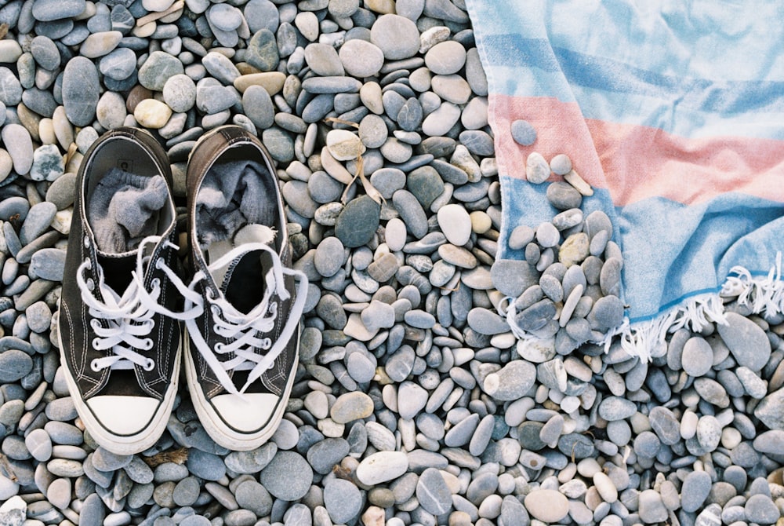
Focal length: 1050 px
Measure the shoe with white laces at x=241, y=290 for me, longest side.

Around 29.1cm.

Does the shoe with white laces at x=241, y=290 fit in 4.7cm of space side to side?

No.

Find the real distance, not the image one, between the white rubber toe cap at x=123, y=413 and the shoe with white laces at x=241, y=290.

Around 14.9cm.

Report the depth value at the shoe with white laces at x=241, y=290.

Around 95.8cm.

